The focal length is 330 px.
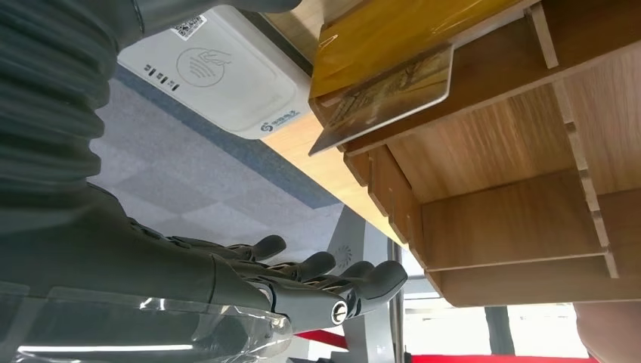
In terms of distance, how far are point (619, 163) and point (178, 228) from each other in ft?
9.985

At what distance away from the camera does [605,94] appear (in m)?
0.167

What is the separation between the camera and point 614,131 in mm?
178

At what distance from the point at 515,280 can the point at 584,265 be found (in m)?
0.039

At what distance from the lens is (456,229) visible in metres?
0.226

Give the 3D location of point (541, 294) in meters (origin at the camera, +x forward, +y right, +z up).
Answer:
(0.201, 0.139, -0.068)

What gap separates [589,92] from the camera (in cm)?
16.9

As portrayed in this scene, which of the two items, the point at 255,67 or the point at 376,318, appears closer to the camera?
the point at 255,67

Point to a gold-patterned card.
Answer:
(385,94)

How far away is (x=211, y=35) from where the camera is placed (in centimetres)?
18.6

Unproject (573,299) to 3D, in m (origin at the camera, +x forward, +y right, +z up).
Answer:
(0.190, 0.150, -0.067)

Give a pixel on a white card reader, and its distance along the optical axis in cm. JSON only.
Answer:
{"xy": [220, 72], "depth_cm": 20.9}

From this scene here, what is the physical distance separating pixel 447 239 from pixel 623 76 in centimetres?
12.9

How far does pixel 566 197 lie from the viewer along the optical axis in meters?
0.193

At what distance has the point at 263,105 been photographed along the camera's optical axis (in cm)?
23.3

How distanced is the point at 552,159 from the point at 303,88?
0.164m

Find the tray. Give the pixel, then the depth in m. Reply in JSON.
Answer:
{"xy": [514, 151], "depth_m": 0.204}

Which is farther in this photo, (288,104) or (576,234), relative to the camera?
(288,104)

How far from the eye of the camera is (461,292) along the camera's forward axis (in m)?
0.230

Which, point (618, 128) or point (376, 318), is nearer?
point (618, 128)
